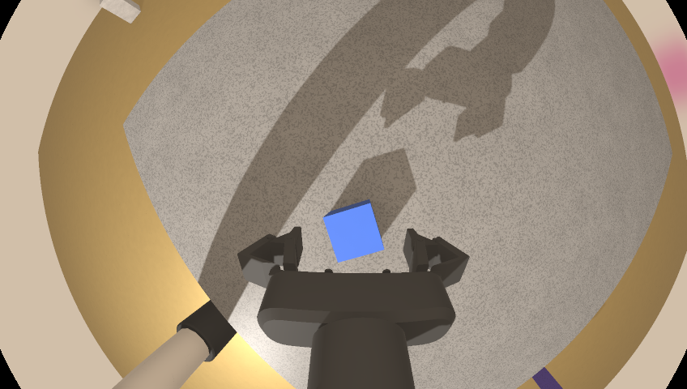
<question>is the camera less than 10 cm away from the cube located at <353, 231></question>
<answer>nope</answer>
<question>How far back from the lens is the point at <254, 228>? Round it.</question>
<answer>about 29 cm</answer>
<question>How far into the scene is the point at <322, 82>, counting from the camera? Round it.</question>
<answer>about 27 cm</answer>
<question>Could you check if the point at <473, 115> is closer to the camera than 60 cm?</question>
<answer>yep</answer>
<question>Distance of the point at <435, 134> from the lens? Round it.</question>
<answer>about 26 cm</answer>
